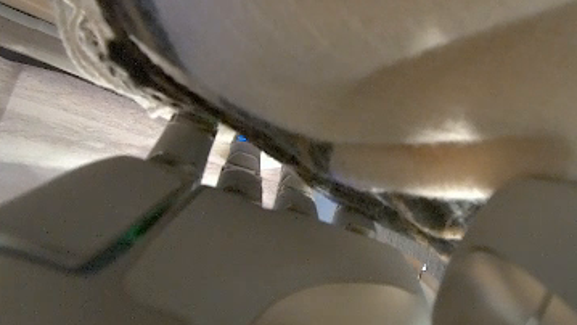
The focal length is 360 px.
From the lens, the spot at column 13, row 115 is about 19 in away.
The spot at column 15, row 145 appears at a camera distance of 19 in.
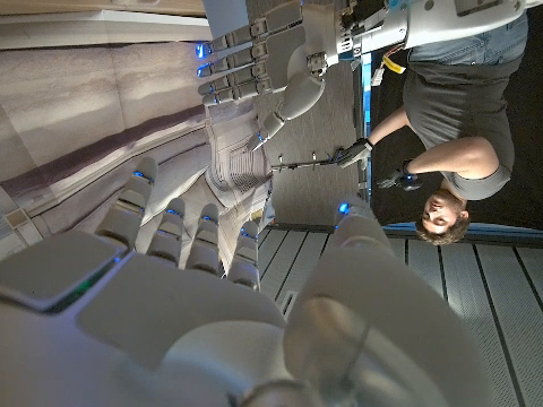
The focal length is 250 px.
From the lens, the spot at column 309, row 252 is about 86 in away.
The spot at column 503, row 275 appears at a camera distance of 69 in.
